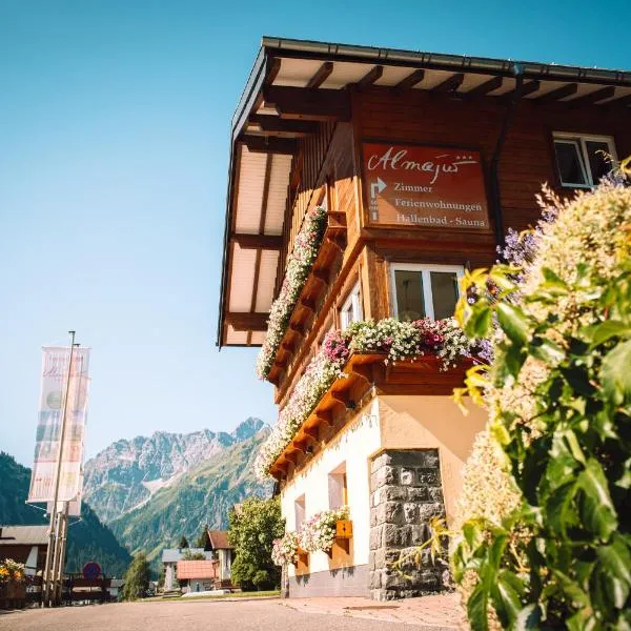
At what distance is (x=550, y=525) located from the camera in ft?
6.67

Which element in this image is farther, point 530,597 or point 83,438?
point 83,438

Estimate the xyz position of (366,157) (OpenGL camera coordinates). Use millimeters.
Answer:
(983, 3049, -11844)

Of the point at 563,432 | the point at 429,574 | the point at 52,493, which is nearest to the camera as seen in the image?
the point at 563,432

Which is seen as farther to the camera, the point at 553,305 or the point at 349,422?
the point at 349,422

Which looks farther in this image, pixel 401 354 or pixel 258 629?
pixel 401 354

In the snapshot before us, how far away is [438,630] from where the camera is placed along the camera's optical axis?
5262mm

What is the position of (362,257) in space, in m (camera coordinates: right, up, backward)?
(0.87, 1.08, -11.38)

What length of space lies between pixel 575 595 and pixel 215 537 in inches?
3237

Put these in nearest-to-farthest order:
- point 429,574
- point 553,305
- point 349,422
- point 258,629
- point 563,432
point 563,432
point 553,305
point 258,629
point 429,574
point 349,422

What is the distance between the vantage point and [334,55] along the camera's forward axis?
37.6 ft

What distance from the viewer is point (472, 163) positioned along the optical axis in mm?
12266

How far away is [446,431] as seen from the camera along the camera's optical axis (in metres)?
10.2

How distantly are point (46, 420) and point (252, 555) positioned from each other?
1158 cm

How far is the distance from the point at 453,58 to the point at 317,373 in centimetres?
654

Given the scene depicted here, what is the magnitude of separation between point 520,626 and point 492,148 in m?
11.8

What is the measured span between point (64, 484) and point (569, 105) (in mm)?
25104

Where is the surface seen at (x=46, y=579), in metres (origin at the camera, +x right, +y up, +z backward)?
(-10.62, -10.45, -24.30)

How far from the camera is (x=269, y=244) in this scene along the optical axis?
21.0m

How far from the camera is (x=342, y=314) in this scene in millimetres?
13297

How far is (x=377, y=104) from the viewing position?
12.5m

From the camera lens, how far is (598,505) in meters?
1.95

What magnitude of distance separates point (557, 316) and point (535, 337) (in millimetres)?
205
